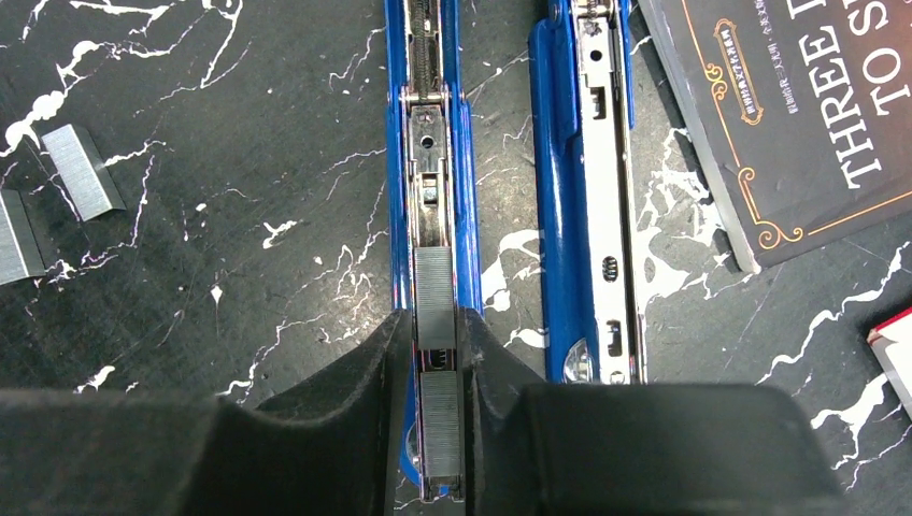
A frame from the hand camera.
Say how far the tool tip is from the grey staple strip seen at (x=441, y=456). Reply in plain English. The grey staple strip seen at (x=441, y=456) lies roughly 4.9 cm from the fingertips.
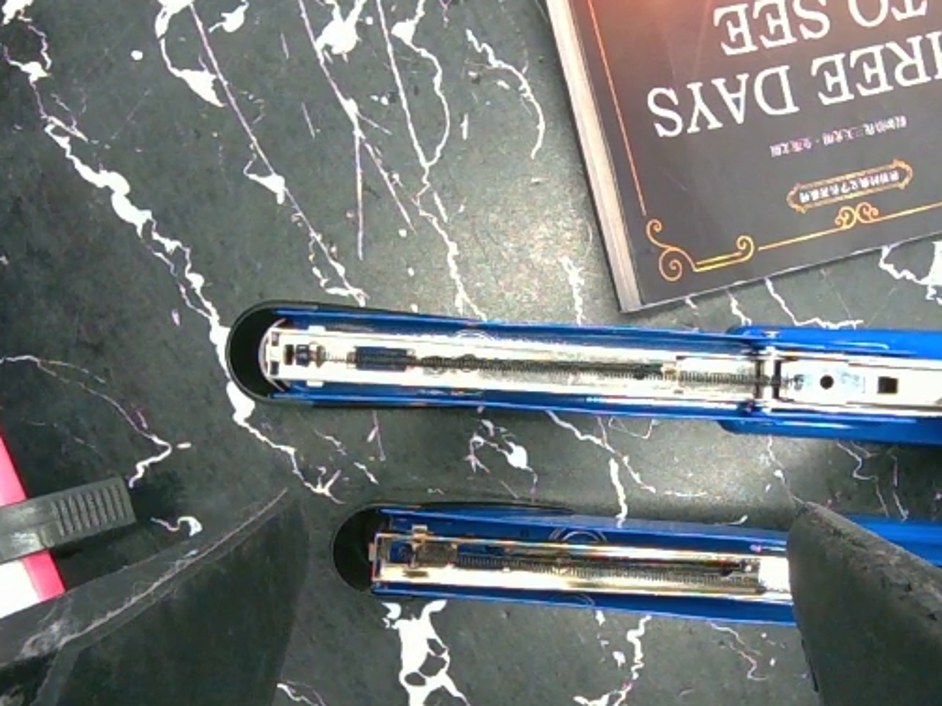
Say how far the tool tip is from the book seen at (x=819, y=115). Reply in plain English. The book seen at (x=819, y=115) lies roughly 15.3 cm from the fingertips.
